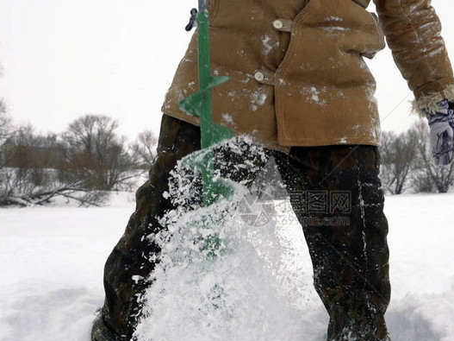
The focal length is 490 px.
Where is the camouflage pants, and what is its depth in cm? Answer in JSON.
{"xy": [324, 236], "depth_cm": 146.3}
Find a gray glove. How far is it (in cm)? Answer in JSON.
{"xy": [444, 133], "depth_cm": 155.5}
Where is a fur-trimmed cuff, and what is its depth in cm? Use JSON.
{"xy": [439, 96], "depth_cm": 152.2}
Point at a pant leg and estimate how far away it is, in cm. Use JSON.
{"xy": [136, 241], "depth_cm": 145.2}
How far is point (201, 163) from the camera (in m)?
1.40
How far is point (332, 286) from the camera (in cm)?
146.4
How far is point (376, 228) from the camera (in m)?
1.46
